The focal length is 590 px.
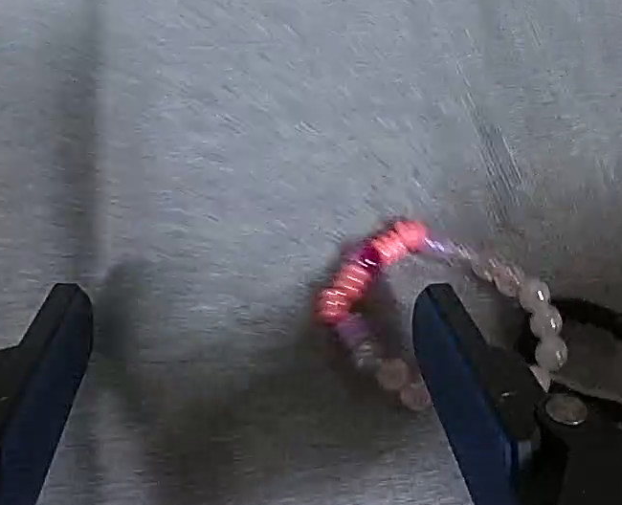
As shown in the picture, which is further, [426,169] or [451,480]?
[426,169]

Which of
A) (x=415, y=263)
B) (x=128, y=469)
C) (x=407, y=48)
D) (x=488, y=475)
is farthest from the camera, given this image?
(x=407, y=48)

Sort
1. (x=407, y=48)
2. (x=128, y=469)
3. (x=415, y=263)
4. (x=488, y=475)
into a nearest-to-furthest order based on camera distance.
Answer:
(x=488, y=475)
(x=128, y=469)
(x=415, y=263)
(x=407, y=48)

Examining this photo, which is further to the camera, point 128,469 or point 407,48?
point 407,48

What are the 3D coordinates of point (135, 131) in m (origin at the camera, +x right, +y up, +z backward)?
(-0.045, 0.030, -0.144)

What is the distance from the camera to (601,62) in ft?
0.608

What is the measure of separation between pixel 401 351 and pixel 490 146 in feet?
0.216

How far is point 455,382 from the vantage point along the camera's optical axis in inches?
3.84

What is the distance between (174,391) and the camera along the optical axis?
125 millimetres

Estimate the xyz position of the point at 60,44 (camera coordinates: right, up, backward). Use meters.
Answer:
(-0.071, 0.058, -0.150)

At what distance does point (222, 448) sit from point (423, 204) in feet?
0.257

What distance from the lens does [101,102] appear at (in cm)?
14.5

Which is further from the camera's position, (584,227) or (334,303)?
(584,227)

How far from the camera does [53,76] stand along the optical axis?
0.146m

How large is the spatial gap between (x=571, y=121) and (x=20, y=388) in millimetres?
168

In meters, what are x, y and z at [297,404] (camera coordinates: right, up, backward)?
(-0.003, -0.034, -0.129)

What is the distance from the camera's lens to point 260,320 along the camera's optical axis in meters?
0.133

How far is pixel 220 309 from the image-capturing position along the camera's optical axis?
0.436ft

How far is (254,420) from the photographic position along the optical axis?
12.6cm

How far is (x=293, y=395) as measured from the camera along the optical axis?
0.129 metres

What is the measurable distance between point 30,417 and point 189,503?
1.96 inches

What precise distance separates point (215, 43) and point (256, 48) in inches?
0.47
